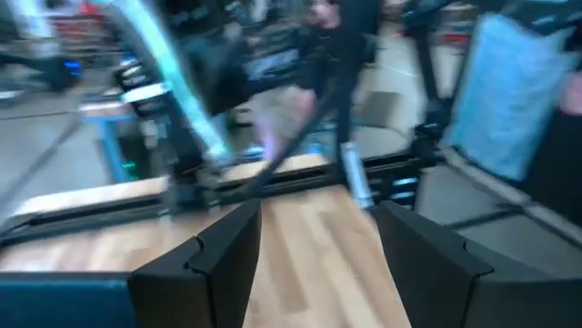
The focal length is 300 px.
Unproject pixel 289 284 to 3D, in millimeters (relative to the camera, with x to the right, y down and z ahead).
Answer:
(-5, 192, 479)

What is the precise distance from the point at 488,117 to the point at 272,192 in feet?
7.259

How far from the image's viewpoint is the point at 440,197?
2.186 m

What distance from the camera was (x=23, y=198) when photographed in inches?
91.11

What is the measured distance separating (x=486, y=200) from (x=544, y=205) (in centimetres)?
33.8

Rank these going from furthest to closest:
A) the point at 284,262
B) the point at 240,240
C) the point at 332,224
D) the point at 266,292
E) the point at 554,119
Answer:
the point at 554,119 > the point at 332,224 > the point at 284,262 > the point at 266,292 > the point at 240,240

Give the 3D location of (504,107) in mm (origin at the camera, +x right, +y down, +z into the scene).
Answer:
(1510, -425, 2079)

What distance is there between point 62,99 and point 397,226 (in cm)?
583.5

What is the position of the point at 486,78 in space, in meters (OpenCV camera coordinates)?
(1.441, -0.651, 2.161)

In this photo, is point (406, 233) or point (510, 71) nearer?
point (406, 233)

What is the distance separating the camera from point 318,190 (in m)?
0.722

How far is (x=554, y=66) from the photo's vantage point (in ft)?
5.630

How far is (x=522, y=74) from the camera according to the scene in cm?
188.4

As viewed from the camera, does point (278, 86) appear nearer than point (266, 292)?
Yes

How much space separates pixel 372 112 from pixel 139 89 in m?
3.611

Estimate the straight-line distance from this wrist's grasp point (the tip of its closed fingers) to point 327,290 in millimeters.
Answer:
401

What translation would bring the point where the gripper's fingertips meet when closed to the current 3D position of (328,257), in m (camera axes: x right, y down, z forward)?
(0.054, 0.143, 0.418)

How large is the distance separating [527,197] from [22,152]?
4694mm

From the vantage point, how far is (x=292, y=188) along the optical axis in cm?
71.2

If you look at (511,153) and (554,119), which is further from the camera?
(511,153)

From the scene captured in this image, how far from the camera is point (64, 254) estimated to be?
56.0 centimetres

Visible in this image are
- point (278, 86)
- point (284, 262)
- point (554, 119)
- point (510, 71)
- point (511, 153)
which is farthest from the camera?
point (511, 153)

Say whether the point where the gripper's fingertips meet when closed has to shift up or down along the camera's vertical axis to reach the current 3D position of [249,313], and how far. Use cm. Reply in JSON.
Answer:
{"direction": "down", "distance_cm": 19.9}

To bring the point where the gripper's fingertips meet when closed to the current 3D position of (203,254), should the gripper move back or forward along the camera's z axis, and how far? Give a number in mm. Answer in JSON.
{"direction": "back", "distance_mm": 43}

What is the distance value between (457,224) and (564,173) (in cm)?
70.9

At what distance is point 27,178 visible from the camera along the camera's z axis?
2608 millimetres

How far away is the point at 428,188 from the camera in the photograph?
90.28 inches
